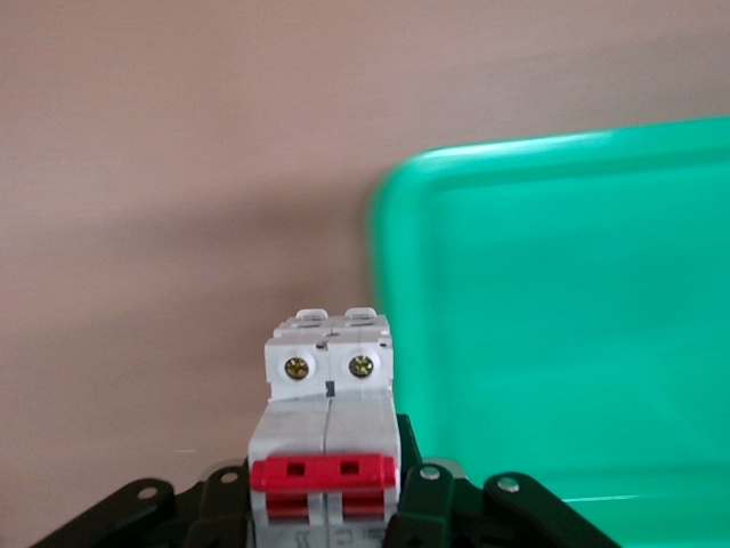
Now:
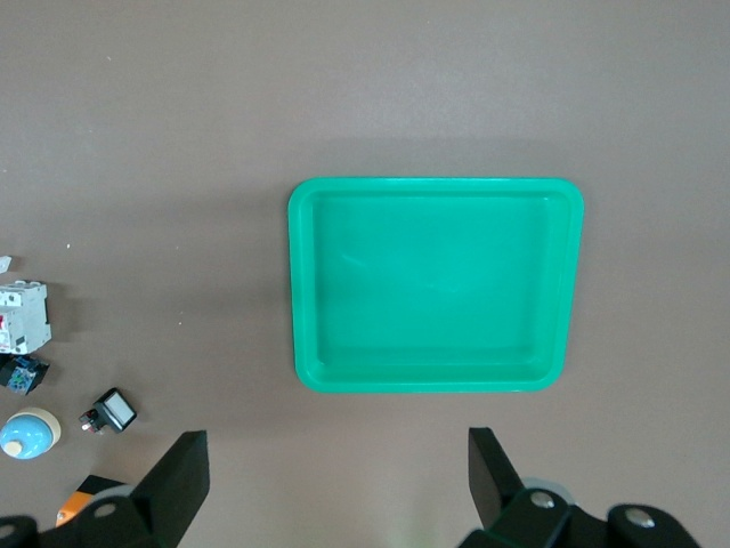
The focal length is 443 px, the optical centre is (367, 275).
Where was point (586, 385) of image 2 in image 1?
out of view
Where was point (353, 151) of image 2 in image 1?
[496, 92]
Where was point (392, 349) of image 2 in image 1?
[582, 472]
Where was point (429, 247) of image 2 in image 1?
[658, 274]
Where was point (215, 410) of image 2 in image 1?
out of view
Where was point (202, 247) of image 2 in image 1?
[209, 314]
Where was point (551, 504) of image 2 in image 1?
on the gripper
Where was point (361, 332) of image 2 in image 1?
[520, 446]
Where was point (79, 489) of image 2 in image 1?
out of view
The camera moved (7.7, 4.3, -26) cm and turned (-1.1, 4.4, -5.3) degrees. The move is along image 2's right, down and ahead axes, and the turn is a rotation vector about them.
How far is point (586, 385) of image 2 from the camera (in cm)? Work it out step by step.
Match in image 1: out of view, so can't triangulate
Depth by eye ~ 58.3 cm
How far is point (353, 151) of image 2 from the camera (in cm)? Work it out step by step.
Match in image 1: (496, 92)
Lens distortion: small
Corrected for the turn = (496, 92) rotated by (1.1, -4.4, 5.3) degrees = (477, 97)
Shift in x = 477 - 353 = 124 px
Pixels from centre = 477 - 367 = 110 px
Depth = (focal length * move right - pixels from centre * move ahead) / shift = (443 * 7.7 - 110 * (-26)) / 124 = (3411.1 - (-2860)) / 124 = 6271.1 / 124 = 50.6 cm
